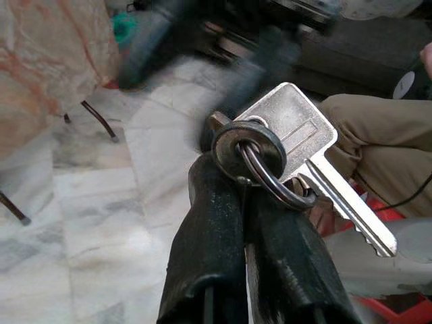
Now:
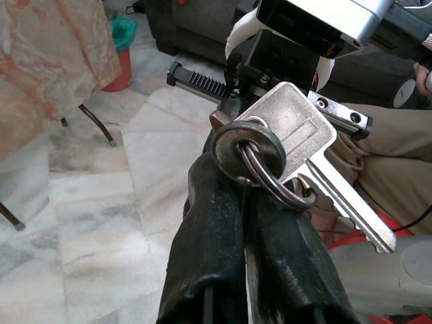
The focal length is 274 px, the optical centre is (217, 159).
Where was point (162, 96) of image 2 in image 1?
[164, 93]
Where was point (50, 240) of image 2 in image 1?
[55, 234]
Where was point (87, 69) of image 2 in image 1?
[89, 66]
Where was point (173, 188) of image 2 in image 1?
[176, 183]
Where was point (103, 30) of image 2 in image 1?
[104, 26]
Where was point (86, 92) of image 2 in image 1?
[88, 89]
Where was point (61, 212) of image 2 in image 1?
[65, 207]
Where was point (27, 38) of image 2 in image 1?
[30, 35]
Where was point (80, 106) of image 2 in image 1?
[83, 103]
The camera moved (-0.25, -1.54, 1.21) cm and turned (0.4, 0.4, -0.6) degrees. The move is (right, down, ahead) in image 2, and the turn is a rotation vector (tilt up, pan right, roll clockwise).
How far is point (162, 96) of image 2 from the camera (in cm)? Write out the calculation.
Same point in image 1: (164, 93)
Lens distortion: small
Without the rotation = (164, 93) rotated by (-0.4, -0.4, 0.6) degrees = (163, 94)
Shift in y = 94 - 96 = -2 px, too small to triangulate
Estimated depth: about 145.9 cm
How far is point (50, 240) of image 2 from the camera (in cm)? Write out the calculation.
Same point in image 1: (55, 234)
Lens distortion: small
Without the rotation = (55, 234) rotated by (-0.4, -0.4, 0.6) degrees = (51, 235)
Shift in y = 235 - 240 = -5 px, too small to triangulate
Estimated depth: about 94.2 cm
